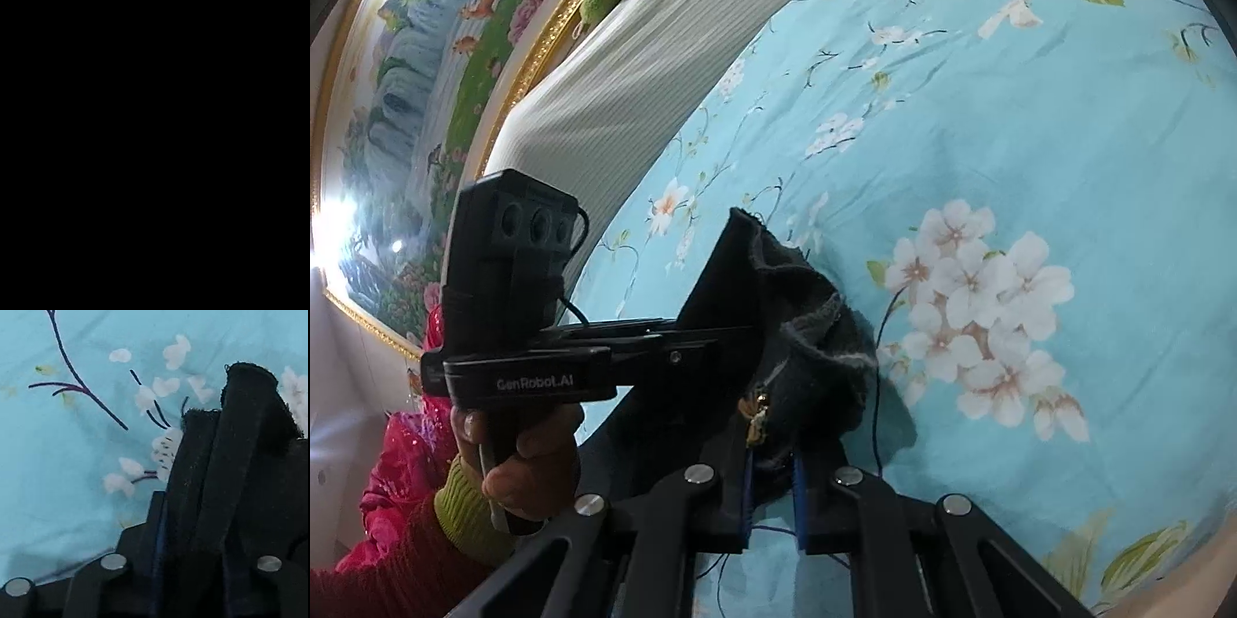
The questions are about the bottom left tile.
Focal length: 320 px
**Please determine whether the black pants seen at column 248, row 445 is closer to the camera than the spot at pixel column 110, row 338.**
Yes.

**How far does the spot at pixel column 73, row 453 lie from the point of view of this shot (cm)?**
15 cm.

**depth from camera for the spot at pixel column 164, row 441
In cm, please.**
17 cm.

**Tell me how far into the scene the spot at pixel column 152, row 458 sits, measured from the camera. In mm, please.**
169 mm.

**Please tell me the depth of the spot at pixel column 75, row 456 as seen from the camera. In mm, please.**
155 mm.

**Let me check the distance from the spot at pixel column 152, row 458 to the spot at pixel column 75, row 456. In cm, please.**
4 cm.

